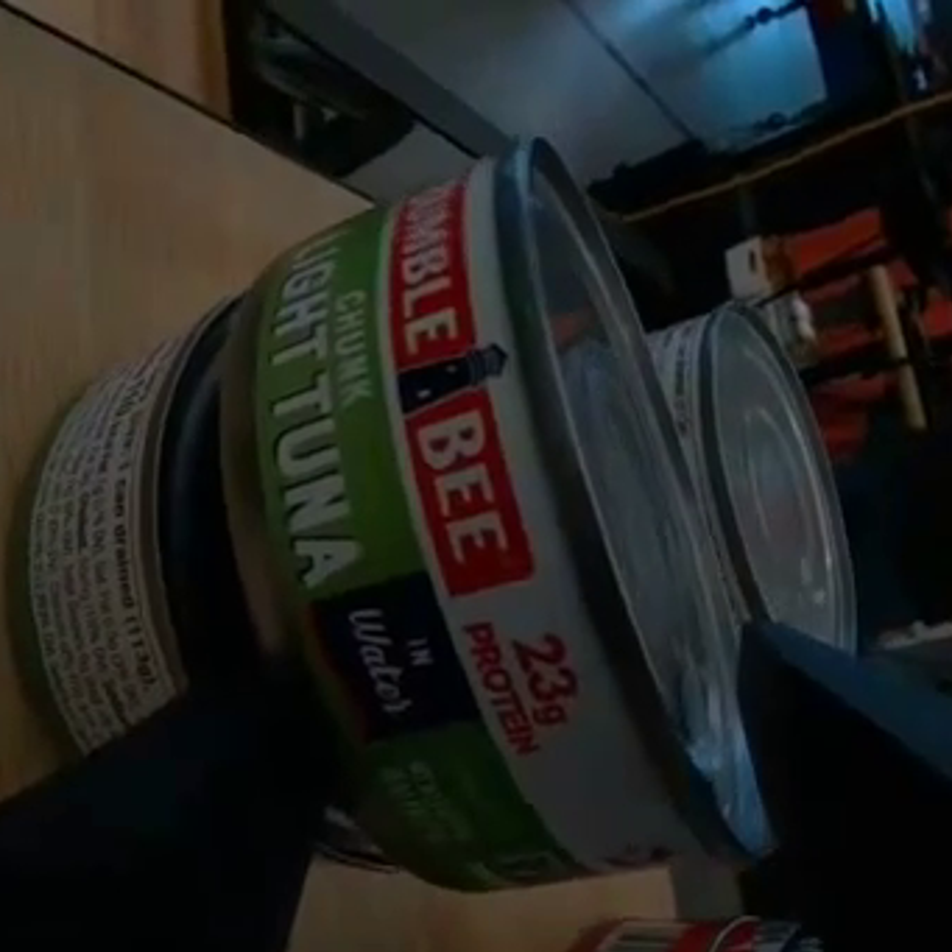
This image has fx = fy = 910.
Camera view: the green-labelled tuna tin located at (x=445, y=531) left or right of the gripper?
Left
